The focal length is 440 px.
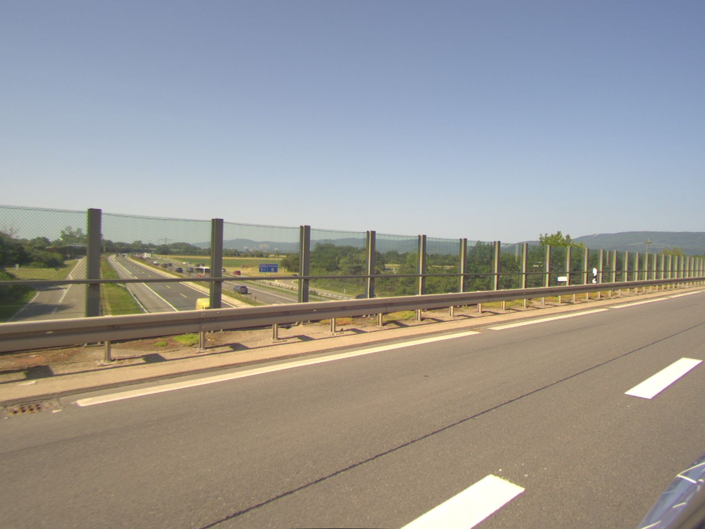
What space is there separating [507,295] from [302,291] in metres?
6.32

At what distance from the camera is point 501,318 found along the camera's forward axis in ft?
37.3

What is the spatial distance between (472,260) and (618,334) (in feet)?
16.6

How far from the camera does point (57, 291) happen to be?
6.28 meters

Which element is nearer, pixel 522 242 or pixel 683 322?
pixel 683 322

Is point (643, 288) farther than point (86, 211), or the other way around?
point (643, 288)

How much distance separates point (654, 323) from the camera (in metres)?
11.6

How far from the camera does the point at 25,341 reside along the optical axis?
16.1 feet

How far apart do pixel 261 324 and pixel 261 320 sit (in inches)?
3.4

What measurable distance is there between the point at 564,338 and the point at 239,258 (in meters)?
6.51

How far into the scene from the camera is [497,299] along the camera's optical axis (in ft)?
39.4

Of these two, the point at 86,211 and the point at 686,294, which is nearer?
the point at 86,211

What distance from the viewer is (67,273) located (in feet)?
20.9

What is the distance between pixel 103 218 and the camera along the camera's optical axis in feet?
21.6

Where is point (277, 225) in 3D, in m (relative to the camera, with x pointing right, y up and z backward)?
(-1.52, 0.76, -8.80)

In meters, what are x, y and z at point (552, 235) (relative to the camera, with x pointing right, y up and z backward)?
(29.82, 4.13, -66.24)

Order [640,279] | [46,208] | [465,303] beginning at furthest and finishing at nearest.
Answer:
[640,279]
[465,303]
[46,208]

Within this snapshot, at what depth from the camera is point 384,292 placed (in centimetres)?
1099

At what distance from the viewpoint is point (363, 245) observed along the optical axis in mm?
10538

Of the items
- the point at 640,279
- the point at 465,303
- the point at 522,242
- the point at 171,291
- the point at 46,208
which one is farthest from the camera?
the point at 640,279

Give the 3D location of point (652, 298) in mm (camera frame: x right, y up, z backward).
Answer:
(13225, -1429, -19714)

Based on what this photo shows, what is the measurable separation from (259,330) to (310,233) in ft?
7.37

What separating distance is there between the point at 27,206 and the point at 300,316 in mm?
4274
